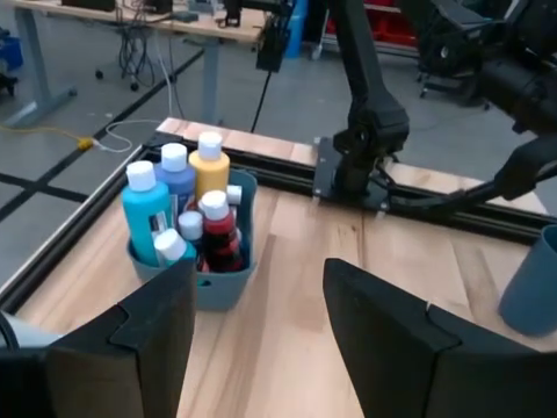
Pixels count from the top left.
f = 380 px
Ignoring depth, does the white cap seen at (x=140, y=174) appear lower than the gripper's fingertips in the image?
No

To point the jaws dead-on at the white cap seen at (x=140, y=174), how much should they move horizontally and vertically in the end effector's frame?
9.8 centimetres to the left, 3.7 centimetres down

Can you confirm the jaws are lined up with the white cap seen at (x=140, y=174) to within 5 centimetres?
No

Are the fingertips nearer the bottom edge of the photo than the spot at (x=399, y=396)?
No

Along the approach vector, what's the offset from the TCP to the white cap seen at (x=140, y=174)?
26.7 centimetres

